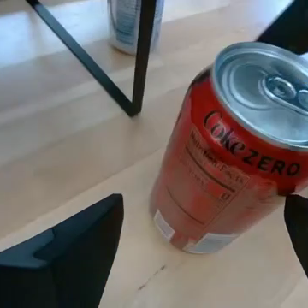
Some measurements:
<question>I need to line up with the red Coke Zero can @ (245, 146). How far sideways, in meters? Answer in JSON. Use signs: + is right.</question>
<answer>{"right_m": 0.012}</answer>
